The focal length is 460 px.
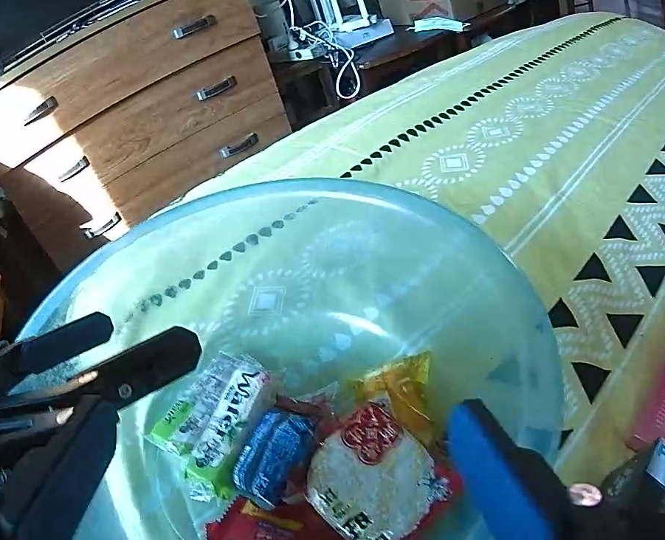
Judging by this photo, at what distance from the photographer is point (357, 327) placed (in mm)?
395

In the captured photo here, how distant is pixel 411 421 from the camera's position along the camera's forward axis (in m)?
0.287

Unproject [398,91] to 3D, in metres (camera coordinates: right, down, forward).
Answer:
(0.115, -0.297, 0.711)

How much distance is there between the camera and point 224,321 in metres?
0.421

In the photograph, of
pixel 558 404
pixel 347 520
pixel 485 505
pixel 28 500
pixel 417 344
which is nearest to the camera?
pixel 28 500

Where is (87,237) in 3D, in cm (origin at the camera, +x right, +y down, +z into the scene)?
(-62.5, -8.8, 104.1)

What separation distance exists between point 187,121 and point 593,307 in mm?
1017

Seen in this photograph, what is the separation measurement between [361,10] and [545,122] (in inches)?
37.77

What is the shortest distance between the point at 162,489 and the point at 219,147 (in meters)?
1.006

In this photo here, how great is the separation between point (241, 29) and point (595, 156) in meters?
0.898

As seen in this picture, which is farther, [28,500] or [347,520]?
[347,520]

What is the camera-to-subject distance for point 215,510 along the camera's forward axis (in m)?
0.284

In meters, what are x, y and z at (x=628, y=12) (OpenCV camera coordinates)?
(2.298, -1.932, 2.468)

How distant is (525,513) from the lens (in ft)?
0.245

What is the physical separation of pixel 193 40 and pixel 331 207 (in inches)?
33.67

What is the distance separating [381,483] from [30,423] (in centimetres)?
19.9

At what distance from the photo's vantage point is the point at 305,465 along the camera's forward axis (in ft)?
0.873

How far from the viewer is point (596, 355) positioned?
321mm

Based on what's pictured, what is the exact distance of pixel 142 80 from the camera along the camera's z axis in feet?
3.093

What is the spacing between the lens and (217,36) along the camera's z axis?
997 millimetres

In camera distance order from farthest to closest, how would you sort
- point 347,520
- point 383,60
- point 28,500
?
point 383,60, point 347,520, point 28,500

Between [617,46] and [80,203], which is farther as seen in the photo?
[80,203]

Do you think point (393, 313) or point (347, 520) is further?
point (393, 313)
